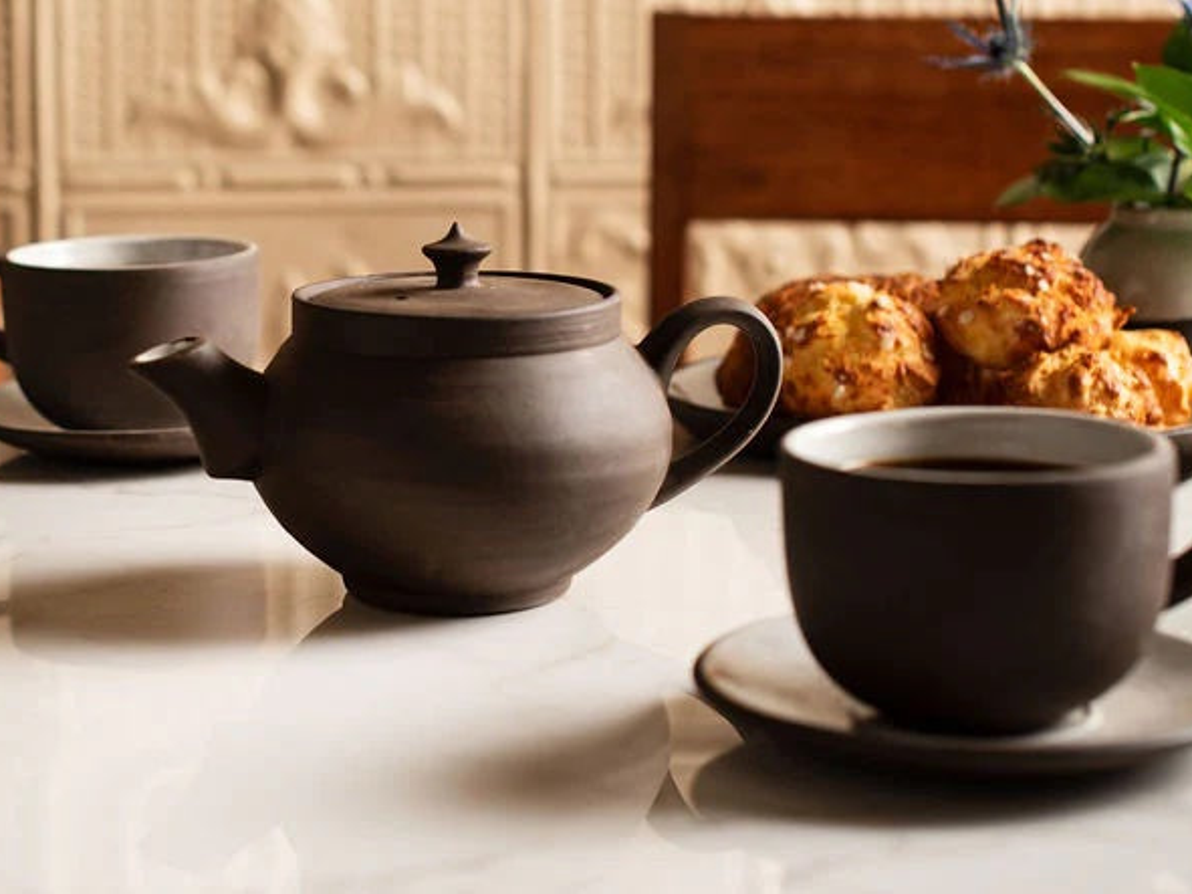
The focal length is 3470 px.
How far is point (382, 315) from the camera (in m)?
1.084
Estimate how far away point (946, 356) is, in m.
1.331
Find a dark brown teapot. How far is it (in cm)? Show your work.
Location: (460, 424)
Opposite edges: (194, 430), (765, 416)
Apparent size = sqrt((765 - 194)^2 + (430 - 416)^2) = 571 px
Actual size ≈ 17.9 cm
Depth = focal length * actual size / apparent size = 3470 * 17.9 / 571 = 108.8 cm
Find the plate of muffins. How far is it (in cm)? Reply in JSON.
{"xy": [967, 352], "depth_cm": 131.5}
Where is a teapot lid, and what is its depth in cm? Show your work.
Location: (456, 309)
Opposite edges: (291, 309), (618, 309)
Apparent size = 618 - 291 = 327 px
Actual size ≈ 10.3 cm
Depth = focal length * actual size / apparent size = 3470 * 10.3 / 327 = 109.3 cm
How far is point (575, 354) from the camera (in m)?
1.092
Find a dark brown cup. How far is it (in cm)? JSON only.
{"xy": [993, 557], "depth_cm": 92.6}
